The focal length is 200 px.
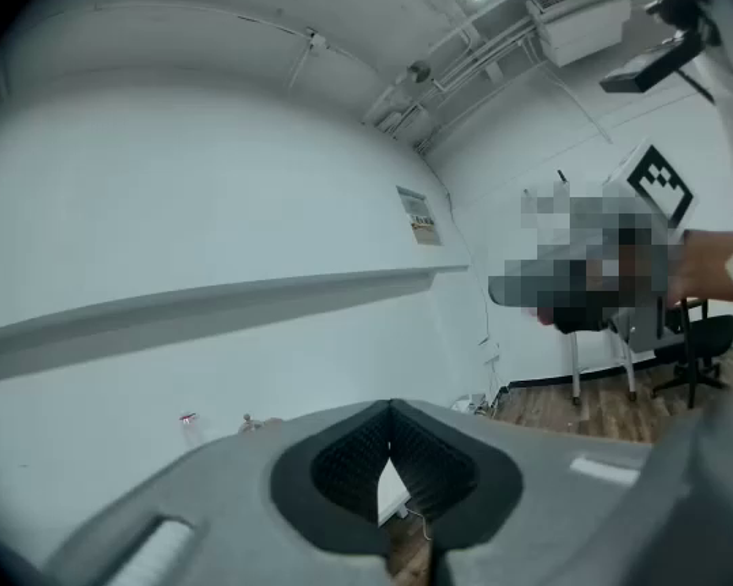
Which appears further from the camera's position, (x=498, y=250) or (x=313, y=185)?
(x=498, y=250)

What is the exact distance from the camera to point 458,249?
6.674 ft

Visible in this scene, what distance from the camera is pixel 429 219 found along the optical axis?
1.916 metres

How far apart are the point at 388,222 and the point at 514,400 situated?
2070 mm

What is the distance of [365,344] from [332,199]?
2.877ft

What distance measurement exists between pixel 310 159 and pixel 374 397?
1.490m

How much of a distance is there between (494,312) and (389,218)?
1.485 m

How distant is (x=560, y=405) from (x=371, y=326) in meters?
1.783

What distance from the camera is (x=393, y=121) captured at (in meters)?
1.916

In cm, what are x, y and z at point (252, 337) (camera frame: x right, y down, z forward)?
(-49.5, 18.8, 82.6)

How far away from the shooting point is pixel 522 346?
1.699m

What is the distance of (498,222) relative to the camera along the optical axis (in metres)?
1.896

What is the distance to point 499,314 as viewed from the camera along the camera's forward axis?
6.155ft

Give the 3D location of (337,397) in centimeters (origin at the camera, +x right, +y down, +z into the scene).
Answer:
(-15.2, 52.2, 95.4)

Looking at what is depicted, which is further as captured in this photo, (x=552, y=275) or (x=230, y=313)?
(x=230, y=313)

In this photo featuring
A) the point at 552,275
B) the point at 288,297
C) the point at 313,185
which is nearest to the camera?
the point at 552,275

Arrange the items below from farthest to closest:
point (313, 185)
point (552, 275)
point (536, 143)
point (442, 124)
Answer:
point (442, 124) > point (536, 143) > point (313, 185) > point (552, 275)

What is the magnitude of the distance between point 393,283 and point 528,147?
2.116 m

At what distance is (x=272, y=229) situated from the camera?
2.882 ft

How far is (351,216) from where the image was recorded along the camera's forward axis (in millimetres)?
1211

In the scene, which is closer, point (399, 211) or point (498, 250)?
point (399, 211)

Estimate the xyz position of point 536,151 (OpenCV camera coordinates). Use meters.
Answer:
(1.718, -1.529, 1.472)

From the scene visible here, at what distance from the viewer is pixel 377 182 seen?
1529 mm
